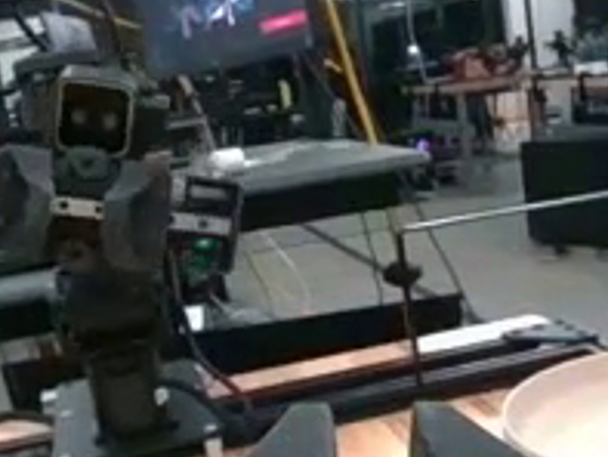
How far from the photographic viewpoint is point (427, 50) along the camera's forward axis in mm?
5169

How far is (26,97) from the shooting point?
62.6 cm

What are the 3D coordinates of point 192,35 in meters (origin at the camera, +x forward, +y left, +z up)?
(1.420, 0.157, 0.270)

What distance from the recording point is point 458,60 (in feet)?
16.820

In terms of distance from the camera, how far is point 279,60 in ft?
4.055

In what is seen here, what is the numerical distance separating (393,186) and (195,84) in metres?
0.391

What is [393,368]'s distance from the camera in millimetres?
811

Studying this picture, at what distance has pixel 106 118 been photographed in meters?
0.599

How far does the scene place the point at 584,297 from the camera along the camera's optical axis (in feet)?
11.527

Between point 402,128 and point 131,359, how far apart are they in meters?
4.486

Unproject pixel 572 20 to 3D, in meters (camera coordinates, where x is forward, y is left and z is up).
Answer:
(5.090, -1.349, 1.043)

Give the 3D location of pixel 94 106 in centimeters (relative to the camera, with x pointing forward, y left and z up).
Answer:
(59.8, 12.5, 7.2)

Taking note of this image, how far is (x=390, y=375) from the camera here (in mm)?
803

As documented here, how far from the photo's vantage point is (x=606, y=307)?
3.359m
